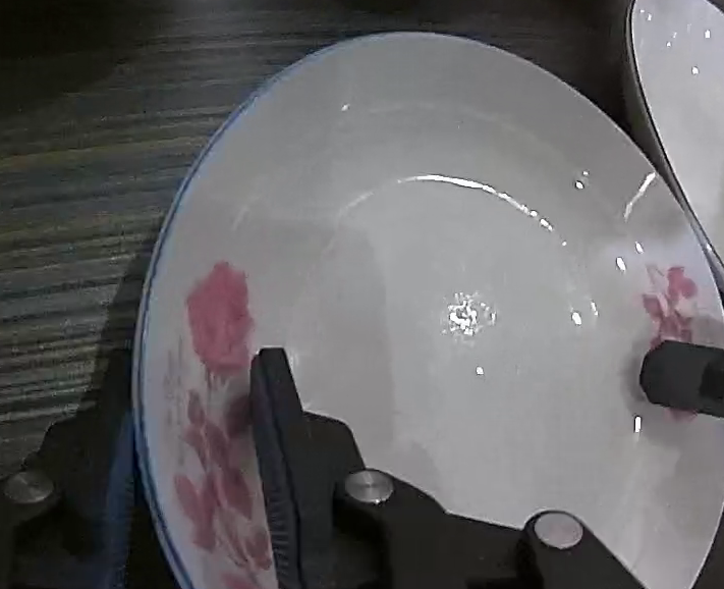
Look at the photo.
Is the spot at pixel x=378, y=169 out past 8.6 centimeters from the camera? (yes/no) Yes
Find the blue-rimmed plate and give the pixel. x=451, y=311
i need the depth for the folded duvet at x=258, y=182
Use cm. Not in view
